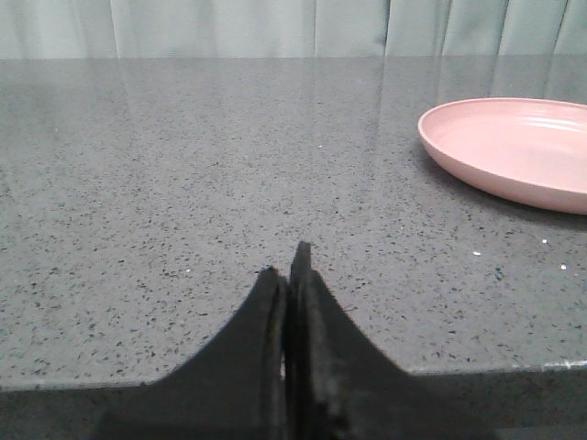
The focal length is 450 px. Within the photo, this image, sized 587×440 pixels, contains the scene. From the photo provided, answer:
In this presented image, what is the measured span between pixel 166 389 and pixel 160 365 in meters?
0.13

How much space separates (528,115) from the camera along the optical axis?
41.8 cm

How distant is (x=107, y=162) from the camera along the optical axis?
14.40 inches

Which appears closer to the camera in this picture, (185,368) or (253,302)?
(185,368)

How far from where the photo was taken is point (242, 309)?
0.318ft

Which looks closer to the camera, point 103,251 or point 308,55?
point 103,251

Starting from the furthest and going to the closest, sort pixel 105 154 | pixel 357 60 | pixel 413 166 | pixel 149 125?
pixel 357 60 → pixel 149 125 → pixel 105 154 → pixel 413 166

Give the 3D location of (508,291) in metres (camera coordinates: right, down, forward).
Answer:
(0.106, 0.045, 0.224)

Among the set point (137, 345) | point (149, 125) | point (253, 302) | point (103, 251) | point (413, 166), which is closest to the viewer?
point (253, 302)

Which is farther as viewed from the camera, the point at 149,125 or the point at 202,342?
the point at 149,125

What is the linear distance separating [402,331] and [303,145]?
0.751 feet

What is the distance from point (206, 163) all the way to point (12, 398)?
0.22 meters

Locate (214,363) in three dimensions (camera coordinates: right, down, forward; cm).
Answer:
(-1.3, 2.6, 7.3)

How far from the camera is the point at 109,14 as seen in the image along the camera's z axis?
2.310 feet

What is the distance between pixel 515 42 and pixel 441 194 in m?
0.58

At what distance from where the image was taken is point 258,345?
0.261 ft

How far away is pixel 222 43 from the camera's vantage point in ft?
2.41

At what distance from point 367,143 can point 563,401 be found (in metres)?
0.26

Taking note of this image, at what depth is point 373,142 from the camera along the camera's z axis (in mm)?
401

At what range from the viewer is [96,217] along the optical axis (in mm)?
288

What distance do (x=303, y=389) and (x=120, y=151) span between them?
34.5cm

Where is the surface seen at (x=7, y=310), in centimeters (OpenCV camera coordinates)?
(-13.4, 5.2, 21.3)

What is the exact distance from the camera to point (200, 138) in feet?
1.36
